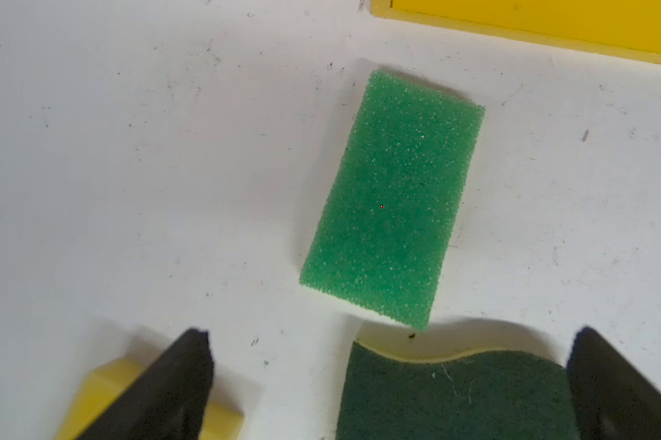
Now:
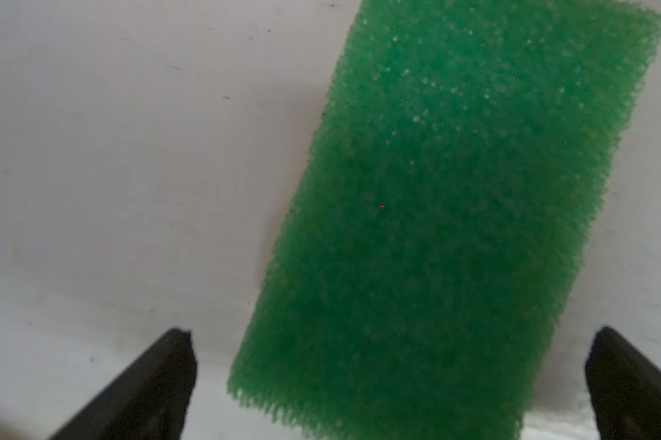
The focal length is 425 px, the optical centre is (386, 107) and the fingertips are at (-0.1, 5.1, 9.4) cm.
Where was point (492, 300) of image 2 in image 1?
[421, 229]
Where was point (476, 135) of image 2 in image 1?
[412, 156]
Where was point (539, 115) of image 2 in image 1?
[438, 147]
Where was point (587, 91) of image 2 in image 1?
[457, 138]
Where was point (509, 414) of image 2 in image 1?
[431, 279]
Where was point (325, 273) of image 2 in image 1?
[348, 219]
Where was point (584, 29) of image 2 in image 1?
[454, 112]
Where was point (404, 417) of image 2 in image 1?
[383, 286]
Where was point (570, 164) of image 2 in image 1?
[452, 168]
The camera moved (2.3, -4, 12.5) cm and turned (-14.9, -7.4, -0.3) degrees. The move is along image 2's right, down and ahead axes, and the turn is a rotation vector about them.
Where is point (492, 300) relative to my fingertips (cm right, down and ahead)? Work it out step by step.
Match in image 1: (421, 229)
Lens distortion: small
Without the rotation = (421, 229) rotated by (14.9, 7.4, 0.3) degrees = (475, 117)
Disparity in y = 117 - 300 = -183 px
Pixels from centre = 117 - 107 = 10 px
Depth = (focal length * move down - pixels from centre * move ahead) / disparity = (425 * (-4) - 10 * 12.5) / (-183) = (-1700 - 125) / (-183) = -1825 / (-183) = 10.0 cm
Right of the camera: about 2.5 cm
Down from the camera: about 4.2 cm
From the fingertips = (right, down, depth) - fingertips = (2.5, 4.2, 10.0) - (-0.1, 5.1, 9.4) = (2.6, -0.9, 0.6) cm
Between the fingers? maybe
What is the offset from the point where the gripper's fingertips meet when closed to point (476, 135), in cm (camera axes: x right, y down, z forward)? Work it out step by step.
Match in image 1: (412, 156)
Lens distortion: small
Without the rotation = (412, 156) rotated by (14.9, 7.4, 0.3) degrees = (468, 45)
Disparity in y = 45 - 135 = -90 px
Pixels from centre = 45 - 107 = -62 px
Depth = (focal length * move down - pixels from centre * move ahead) / disparity = (425 * (-4) - (-62) * 12.5) / (-90) = (-1700 - (-775)) / (-90) = -925 / (-90) = 10.3 cm
Right of the camera = (x - centre x) * depth / focal length = (476 - 386) * 10.3 / 425 = 2.2 cm
Down from the camera = (y - centre y) * depth / focal length = (135 - 107) * 10.3 / 425 = 0.7 cm
From the fingertips = (right, down, depth) - fingertips = (2.2, 0.7, 10.3) - (-0.1, 5.1, 9.4) = (2.3, -4.4, 0.9) cm
Between the fingers? no
